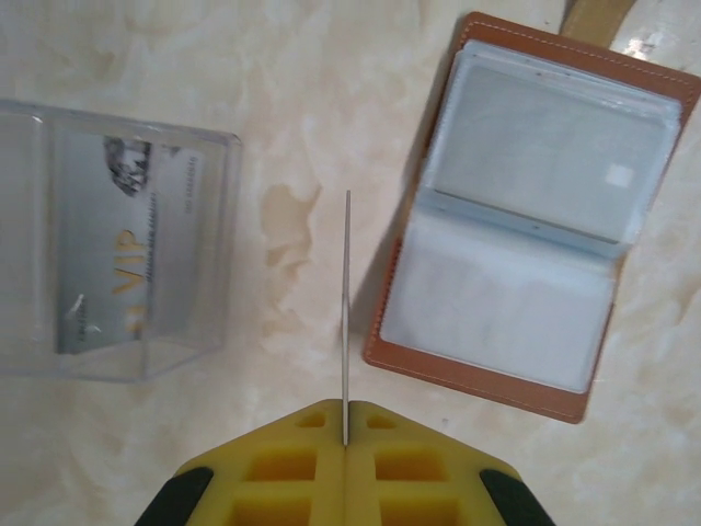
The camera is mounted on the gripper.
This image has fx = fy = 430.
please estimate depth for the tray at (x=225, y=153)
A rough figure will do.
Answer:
20 cm
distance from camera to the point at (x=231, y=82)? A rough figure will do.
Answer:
19 cm
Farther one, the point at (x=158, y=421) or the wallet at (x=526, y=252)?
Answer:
The point at (x=158, y=421)
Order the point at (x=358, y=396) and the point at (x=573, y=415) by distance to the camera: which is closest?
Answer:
The point at (x=573, y=415)
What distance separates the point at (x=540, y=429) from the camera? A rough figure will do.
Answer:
22 cm
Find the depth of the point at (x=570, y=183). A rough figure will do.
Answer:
18 cm
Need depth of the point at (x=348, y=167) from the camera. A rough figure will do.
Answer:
20 cm
